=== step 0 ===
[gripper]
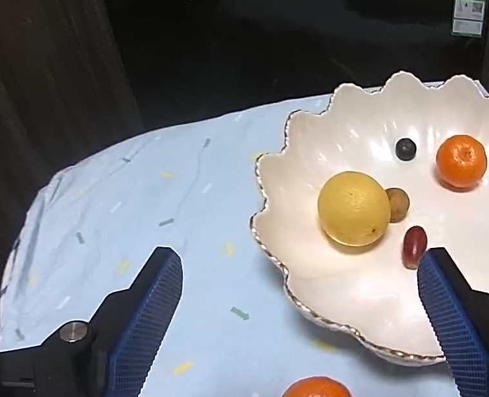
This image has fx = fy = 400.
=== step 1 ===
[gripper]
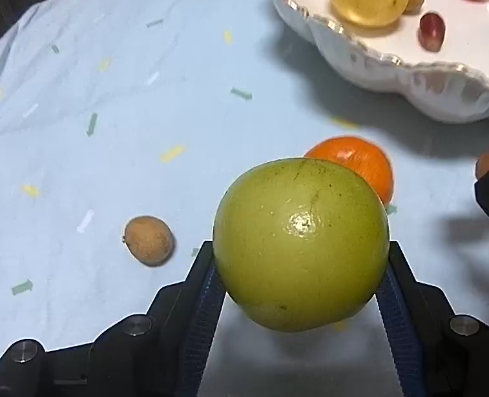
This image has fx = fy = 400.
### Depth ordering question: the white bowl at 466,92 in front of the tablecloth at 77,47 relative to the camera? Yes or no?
Yes.

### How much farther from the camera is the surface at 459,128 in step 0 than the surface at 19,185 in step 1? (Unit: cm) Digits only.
12.2

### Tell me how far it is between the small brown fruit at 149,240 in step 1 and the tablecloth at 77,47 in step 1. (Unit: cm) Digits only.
20.6

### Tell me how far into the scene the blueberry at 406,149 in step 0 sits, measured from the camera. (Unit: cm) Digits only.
35.3

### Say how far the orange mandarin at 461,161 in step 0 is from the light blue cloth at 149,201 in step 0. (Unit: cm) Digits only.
29.4

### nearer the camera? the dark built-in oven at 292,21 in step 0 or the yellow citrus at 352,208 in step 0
yellow citrus

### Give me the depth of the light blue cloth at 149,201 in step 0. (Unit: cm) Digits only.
39.1

